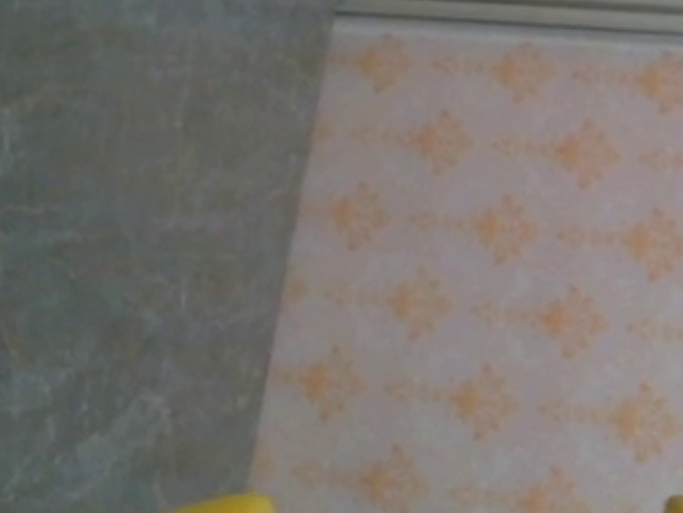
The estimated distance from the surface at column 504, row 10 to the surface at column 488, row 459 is 15 inches.
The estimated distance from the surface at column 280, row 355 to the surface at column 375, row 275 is 4 inches.
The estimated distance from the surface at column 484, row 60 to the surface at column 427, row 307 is 9 inches.
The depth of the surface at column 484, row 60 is 30 inches.
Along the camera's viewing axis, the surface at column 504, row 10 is 29 inches out.
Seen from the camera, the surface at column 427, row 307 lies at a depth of 29 inches.
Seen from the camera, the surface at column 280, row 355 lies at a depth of 29 inches.
